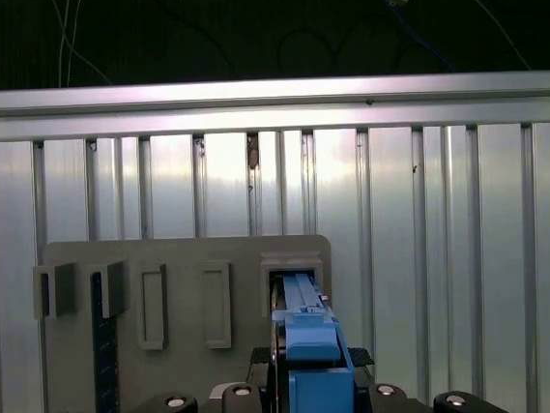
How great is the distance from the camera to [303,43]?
1.11 m

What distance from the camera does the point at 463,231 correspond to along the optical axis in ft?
0.91

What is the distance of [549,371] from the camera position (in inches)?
10.76

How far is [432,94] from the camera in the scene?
0.910 ft

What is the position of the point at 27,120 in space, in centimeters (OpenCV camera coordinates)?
(-18.5, -6.4, 29.0)

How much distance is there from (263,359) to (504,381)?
228 millimetres

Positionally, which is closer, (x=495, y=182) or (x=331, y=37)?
(x=495, y=182)

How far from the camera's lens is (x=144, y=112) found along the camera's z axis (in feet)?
0.94

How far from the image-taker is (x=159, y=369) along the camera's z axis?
0.899 ft

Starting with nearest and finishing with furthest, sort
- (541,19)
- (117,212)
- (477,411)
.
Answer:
(477,411) → (117,212) → (541,19)

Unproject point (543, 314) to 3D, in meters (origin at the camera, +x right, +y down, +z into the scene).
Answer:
(0.198, 0.080, 0.274)

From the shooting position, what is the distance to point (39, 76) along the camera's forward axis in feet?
3.79

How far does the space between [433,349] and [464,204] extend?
0.11 meters

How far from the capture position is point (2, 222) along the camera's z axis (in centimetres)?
28.8

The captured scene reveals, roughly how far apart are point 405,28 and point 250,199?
102.9 centimetres

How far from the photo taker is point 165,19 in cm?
113.4

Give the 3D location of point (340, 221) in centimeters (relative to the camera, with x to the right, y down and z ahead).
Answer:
(4.8, 1.1, 28.0)

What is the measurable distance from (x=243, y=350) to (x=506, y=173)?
0.758 feet

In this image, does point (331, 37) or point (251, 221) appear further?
point (331, 37)

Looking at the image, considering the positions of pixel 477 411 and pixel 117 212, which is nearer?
pixel 477 411

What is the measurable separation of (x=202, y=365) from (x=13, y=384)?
0.482 ft

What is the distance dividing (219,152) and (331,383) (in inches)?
7.91

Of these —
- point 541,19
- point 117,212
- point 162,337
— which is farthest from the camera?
point 541,19
